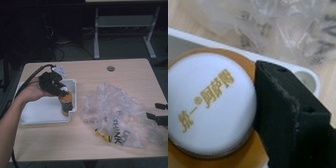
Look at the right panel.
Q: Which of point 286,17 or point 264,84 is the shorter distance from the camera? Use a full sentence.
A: Between point 286,17 and point 264,84, the one more in the foreground is point 264,84.
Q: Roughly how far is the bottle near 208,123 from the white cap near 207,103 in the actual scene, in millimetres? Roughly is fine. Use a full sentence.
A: The bottle near 208,123 and the white cap near 207,103 are 6 millimeters apart.
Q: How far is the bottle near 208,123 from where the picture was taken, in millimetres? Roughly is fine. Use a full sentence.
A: The bottle near 208,123 sits 89 millimeters from the camera.
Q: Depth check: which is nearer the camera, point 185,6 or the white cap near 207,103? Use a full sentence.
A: Between point 185,6 and the white cap near 207,103, the one closer to the camera is the white cap near 207,103.
